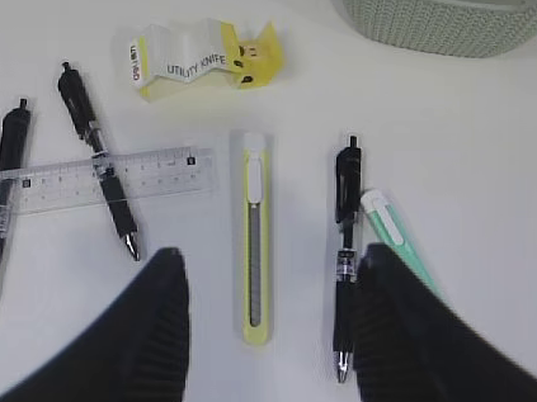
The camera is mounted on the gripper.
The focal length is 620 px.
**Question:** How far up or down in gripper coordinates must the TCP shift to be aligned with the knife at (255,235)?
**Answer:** 5.3 inches down

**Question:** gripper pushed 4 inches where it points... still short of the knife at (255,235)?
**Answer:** yes

